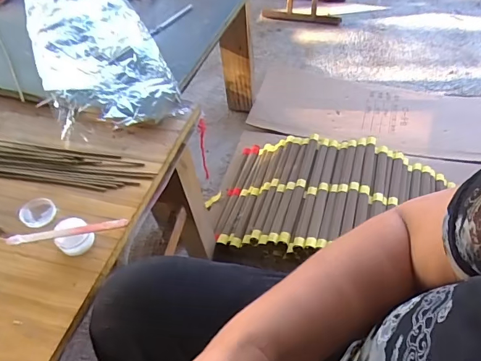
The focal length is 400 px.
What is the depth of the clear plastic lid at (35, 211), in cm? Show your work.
Edge pixels: (18, 213), (56, 213)
Physical size ≈ 4.6 cm
Apparent size = 56 − 18 = 38 px
Depth = focal length × physical size ÷ apparent size = 400 × 4.6 ÷ 38 = 48.4 cm
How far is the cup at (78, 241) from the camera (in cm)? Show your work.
Edge pixels: (54, 239), (95, 239)
Physical size ≈ 4.6 cm
Apparent size = 95 − 54 = 41 px
Depth = focal length × physical size ÷ apparent size = 400 × 4.6 ÷ 41 = 44.9 cm
